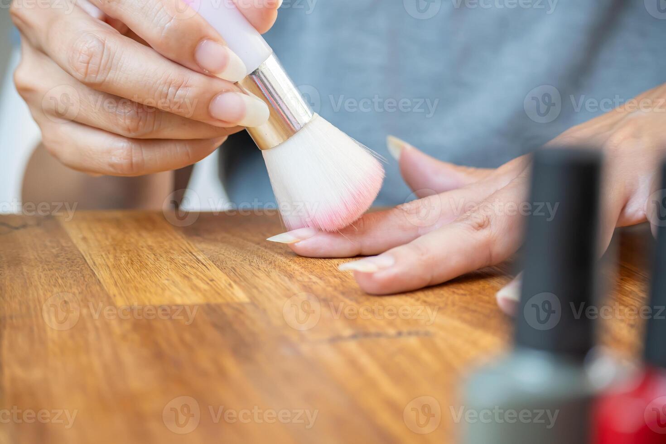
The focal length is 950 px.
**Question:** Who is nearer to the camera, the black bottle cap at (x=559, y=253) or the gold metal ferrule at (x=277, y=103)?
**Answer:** the black bottle cap

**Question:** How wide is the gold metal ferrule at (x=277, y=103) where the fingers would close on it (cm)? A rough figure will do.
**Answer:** 2 cm

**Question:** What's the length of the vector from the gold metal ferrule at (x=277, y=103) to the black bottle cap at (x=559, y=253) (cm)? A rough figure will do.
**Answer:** 12 cm

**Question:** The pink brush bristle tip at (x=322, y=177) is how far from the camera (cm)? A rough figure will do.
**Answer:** 27 cm

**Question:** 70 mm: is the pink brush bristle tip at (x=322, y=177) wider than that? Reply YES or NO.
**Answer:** NO

